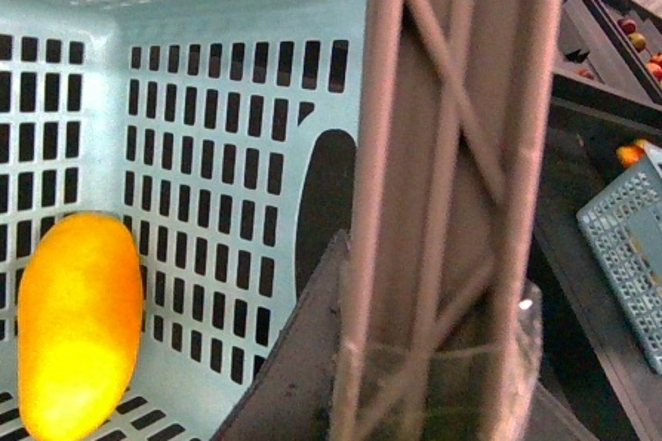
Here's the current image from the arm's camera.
**Looking at the mango, how wide is it in centimetres? No need to be exact.**
6

**Next: overall length of the mango. Give it in centimetres. No need to be exact.**
11

**What's the depth to the mango in centimetres? No need to be exact.**
29

